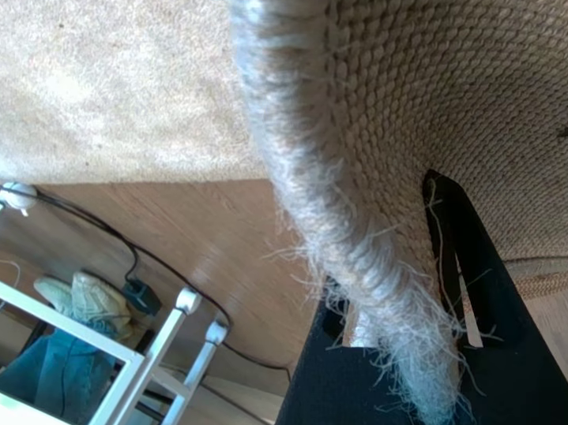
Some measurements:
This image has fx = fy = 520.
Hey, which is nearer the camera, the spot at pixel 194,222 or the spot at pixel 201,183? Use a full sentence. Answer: The spot at pixel 194,222 and the spot at pixel 201,183 differ in depth, and the closer of them is the spot at pixel 201,183.
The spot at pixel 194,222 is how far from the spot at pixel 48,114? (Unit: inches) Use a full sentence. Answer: Going straight from the spot at pixel 48,114 to the spot at pixel 194,222 covers 9 inches.
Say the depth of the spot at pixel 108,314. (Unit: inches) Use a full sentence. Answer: The photo places the spot at pixel 108,314 at a depth of 53 inches.
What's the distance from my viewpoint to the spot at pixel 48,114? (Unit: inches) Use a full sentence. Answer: From the viewpoint of this photo, the spot at pixel 48,114 is 25 inches away.
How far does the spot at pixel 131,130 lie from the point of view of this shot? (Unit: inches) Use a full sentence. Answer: The camera sees the spot at pixel 131,130 at a depth of 23 inches.
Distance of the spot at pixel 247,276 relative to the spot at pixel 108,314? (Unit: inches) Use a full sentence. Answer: The Euclidean distance from the spot at pixel 108,314 to the spot at pixel 247,276 measures 25 inches.
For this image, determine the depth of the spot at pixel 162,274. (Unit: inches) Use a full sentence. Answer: The distance between the lens and the spot at pixel 162,274 is 42 inches.
